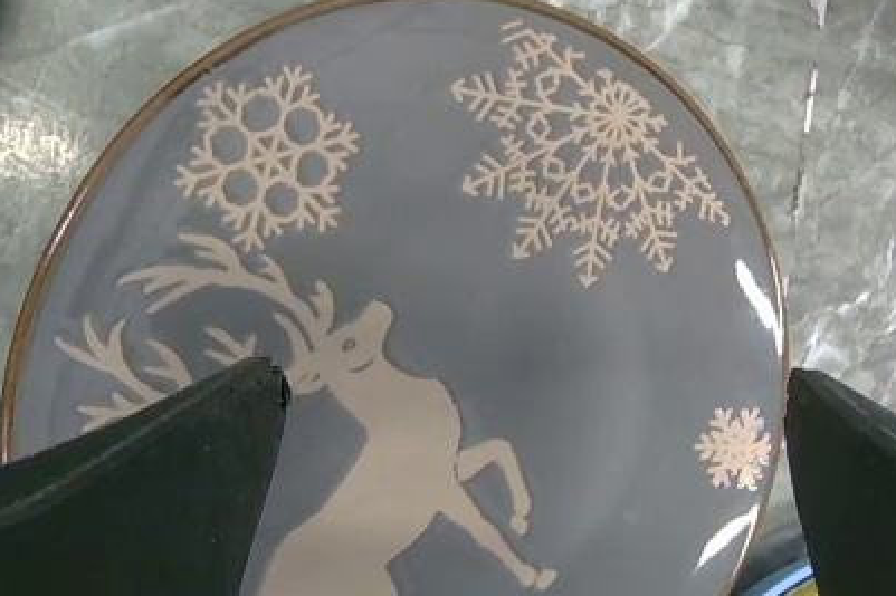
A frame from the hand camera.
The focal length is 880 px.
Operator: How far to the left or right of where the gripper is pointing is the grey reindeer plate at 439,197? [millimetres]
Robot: 29 mm to the left.
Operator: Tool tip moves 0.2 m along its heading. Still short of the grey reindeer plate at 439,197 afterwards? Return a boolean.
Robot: False
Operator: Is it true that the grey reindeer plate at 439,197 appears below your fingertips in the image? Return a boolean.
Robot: False.
